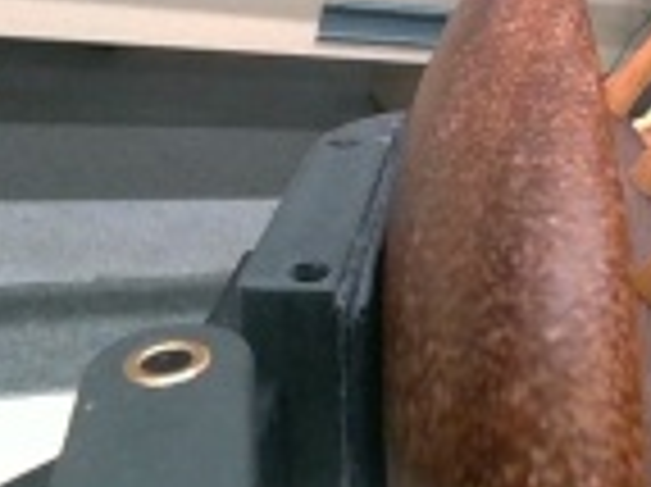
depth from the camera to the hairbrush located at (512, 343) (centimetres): 7
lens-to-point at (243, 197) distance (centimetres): 167
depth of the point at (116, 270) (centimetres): 146
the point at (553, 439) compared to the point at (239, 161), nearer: point at (553, 439)
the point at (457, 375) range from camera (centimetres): 7
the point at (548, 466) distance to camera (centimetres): 6
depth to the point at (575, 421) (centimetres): 6
